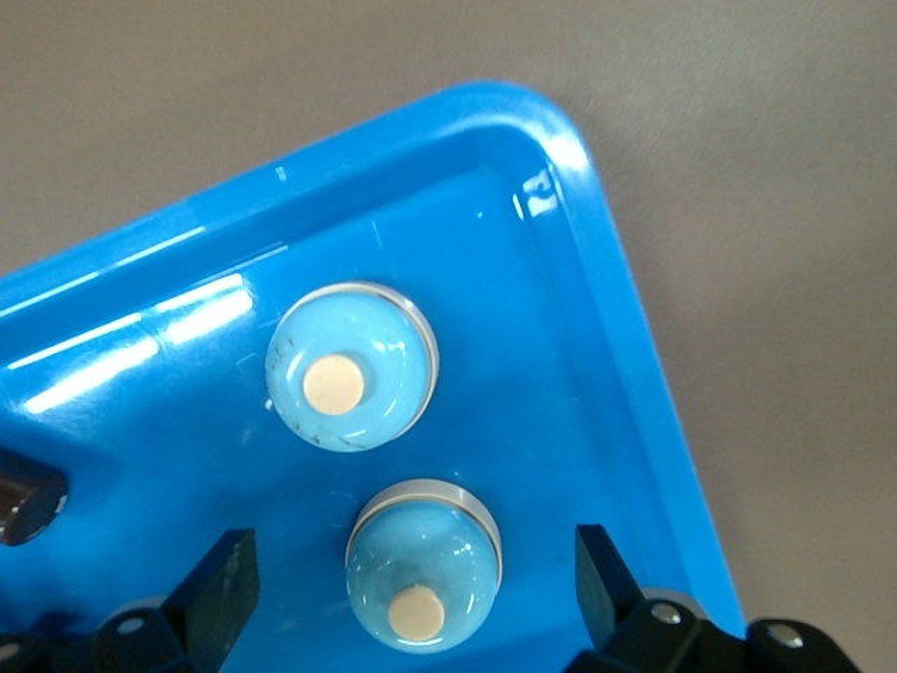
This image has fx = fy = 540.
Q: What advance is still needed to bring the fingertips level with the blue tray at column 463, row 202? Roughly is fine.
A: About 6 cm
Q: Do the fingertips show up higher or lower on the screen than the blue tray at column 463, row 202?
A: Lower
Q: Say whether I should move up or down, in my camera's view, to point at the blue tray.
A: Up
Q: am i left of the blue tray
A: Yes
